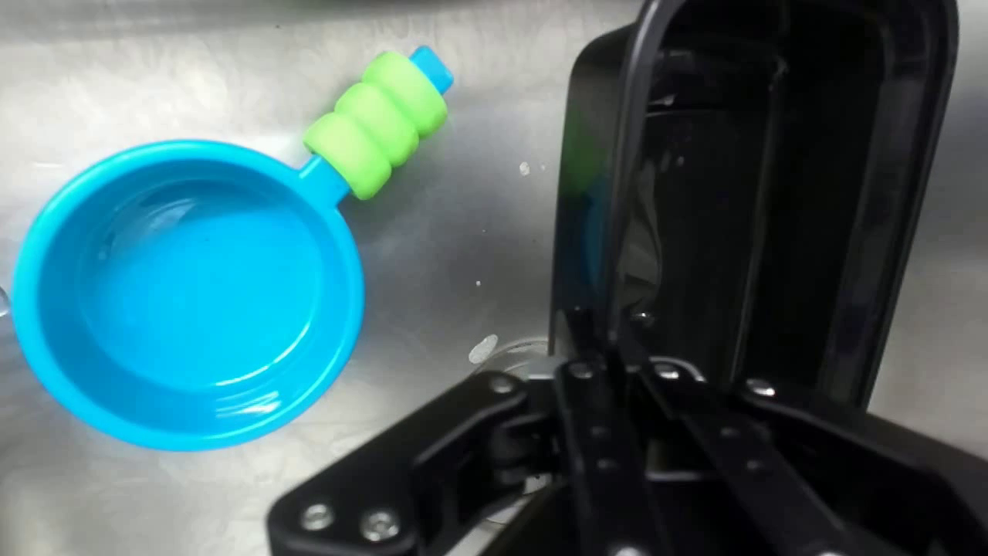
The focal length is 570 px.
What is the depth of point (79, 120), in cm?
21.8
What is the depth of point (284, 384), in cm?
24.4
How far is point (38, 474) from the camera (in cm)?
23.4
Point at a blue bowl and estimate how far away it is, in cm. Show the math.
Position in the image: (187, 292)
Edges: (168, 448), (207, 142)
Apparent size = sqrt((207 - 168)^2 + (448 - 142)^2) = 308 px
Real size ≈ 11.5 cm
Depth = focal length * real size / apparent size = 570 * 11.5 / 308 = 21.3 cm
